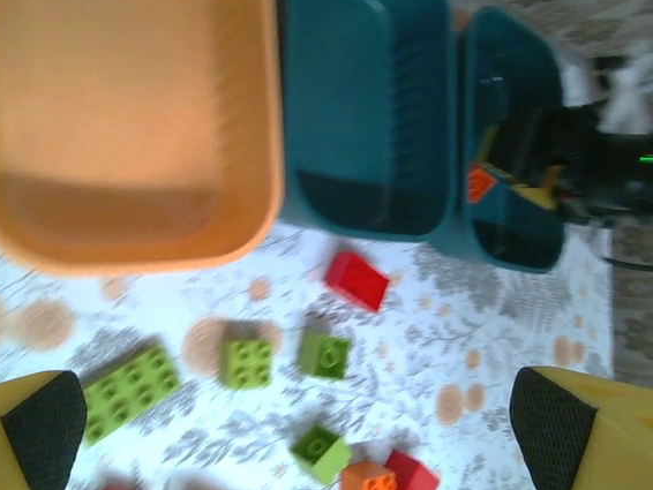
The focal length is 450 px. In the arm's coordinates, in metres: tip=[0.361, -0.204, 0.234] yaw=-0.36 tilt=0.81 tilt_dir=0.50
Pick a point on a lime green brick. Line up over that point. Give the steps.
Lime green brick: pixel (120, 397)
Where the gripper would land: (95, 323)
Error right in the picture: about 0.013 m
Error up in the picture: about -0.044 m
Picture right, in the arm's axes = (cos(yaw), sin(yaw)) = (cos(-0.36), sin(-0.36)) = (0.936, -0.352)
Picture up, in the arm's axes = (-sin(yaw), cos(yaw)) = (0.352, 0.936)
Move = error right * picture right + error up * picture up = 0.013 * (0.936, -0.352) + (-0.044) * (0.352, 0.936) = (-0.003, -0.046) m
Target = tip + move = (0.361, -0.204) + (-0.003, -0.046) = (0.358, -0.250) m
Length of the move = sqrt((-0.003)^2 + (-0.046)^2) = 0.046 m
Lined up to begin with (within 0.02 m)? 0.046 >= 0.02, so no
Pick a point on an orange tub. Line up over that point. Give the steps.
Orange tub: pixel (115, 72)
Where the gripper would land: (95, 323)
Error right in the picture: about 0.004 m
Error up in the picture: about 0.159 m
Picture right, in the arm's axes = (cos(yaw), sin(yaw)) = (cos(-0.36), sin(-0.36)) = (0.936, -0.352)
Picture up, in the arm's axes = (-sin(yaw), cos(yaw)) = (0.352, 0.936)
Move = error right * picture right + error up * picture up = 0.004 * (0.936, -0.352) + 0.159 * (0.352, 0.936) = (0.060, 0.147) m
Target = tip + move = (0.361, -0.204) + (0.060, 0.147) = (0.421, -0.057) m
Length of the move = sqrt(0.060^2 + 0.147^2) = 0.159 m
Lined up to begin with (within 0.02 m)? 0.159 >= 0.02, so no
